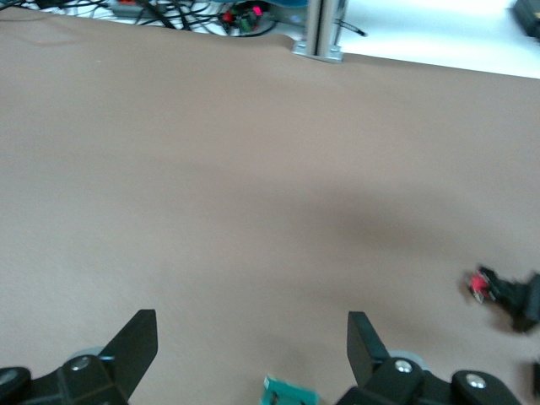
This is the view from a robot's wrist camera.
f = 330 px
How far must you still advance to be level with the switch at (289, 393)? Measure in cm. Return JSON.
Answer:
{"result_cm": 7.6}
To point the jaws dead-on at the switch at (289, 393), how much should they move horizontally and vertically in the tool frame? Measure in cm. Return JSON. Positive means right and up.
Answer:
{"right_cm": 2.3, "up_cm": -8.8}
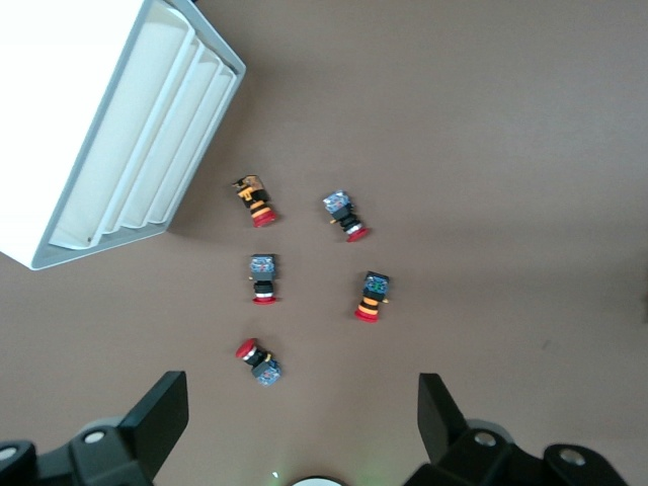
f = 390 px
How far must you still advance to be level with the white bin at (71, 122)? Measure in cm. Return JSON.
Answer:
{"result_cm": 18.1}
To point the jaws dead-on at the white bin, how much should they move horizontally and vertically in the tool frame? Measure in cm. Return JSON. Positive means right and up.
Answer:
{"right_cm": -20.8, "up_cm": 15.4}
